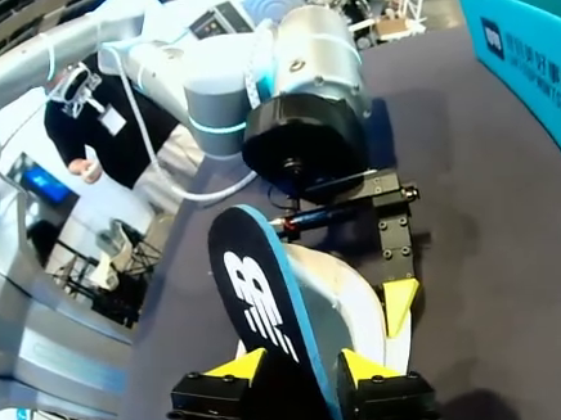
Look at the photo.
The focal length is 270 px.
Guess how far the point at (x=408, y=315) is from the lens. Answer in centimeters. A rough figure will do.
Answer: 17 centimeters
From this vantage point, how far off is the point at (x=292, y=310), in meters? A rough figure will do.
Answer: 0.10 meters
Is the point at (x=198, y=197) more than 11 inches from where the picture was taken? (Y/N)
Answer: Y
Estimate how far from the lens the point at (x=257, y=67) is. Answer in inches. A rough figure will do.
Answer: 11 inches
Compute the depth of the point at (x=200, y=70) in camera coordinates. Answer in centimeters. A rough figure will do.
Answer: 27 centimeters
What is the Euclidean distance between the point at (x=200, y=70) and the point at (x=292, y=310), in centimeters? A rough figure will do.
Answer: 28 centimeters
